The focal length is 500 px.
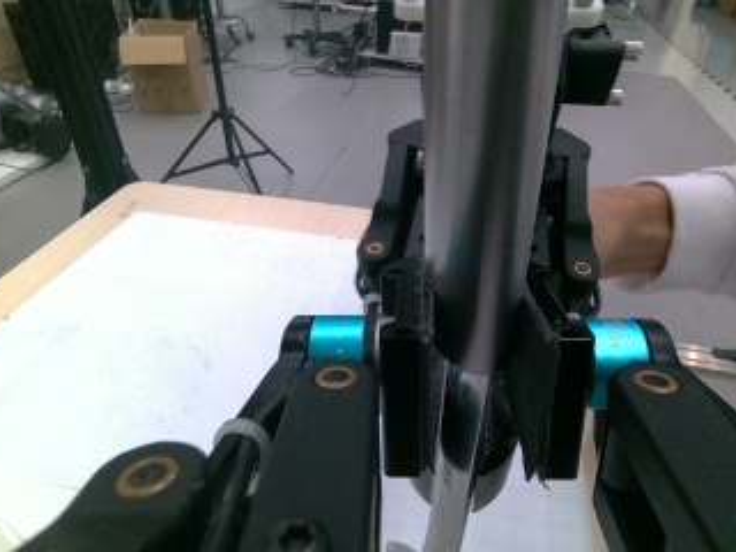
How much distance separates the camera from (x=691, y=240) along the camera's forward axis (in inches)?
9.87

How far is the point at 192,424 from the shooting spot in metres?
0.381

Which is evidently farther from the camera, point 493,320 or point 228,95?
point 228,95

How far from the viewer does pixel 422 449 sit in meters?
0.083

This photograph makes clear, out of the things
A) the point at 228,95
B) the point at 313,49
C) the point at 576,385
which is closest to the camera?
the point at 576,385

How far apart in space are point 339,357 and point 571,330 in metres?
0.039

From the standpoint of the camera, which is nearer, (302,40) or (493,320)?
(493,320)

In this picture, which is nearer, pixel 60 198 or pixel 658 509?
pixel 658 509

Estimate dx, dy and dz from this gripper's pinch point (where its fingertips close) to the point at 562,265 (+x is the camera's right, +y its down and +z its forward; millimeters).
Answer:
(38, -9, 36)

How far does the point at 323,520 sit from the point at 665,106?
341.1 cm

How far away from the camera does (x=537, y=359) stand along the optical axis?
0.077 m

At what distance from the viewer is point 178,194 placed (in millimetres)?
680

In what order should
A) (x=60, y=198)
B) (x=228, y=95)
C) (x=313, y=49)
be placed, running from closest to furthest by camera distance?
1. (x=60, y=198)
2. (x=228, y=95)
3. (x=313, y=49)

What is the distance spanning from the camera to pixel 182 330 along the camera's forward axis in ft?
1.512

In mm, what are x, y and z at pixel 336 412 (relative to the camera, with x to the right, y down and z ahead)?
(-4, 17, 64)

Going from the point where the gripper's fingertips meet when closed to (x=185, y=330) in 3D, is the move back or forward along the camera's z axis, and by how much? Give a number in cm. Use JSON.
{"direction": "forward", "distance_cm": 35.0}

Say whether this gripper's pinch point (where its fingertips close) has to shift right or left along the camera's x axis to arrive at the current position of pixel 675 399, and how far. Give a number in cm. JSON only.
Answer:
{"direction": "right", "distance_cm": 1.9}

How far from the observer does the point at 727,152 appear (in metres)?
2.270

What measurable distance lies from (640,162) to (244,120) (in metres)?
1.923

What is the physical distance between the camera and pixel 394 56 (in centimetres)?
331.7

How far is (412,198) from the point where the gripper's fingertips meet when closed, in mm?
65

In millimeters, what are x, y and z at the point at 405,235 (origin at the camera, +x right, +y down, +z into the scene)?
(13, -13, 159)

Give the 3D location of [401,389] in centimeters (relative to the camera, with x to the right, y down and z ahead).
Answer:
(0.5, 1.8, 7.9)

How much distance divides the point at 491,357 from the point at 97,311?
478 mm

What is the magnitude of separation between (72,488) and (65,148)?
84.12 inches

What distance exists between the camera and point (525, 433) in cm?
8.0

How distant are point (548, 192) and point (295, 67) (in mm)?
3456
